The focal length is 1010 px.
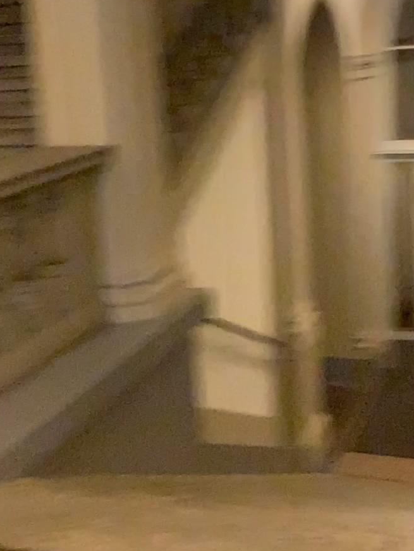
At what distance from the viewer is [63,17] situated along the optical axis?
4682 millimetres

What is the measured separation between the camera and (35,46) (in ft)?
15.5

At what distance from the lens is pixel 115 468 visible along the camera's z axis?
13.8 feet

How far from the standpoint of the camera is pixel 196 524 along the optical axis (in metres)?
2.97

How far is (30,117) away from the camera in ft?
15.8

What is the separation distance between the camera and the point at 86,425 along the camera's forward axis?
4570 mm
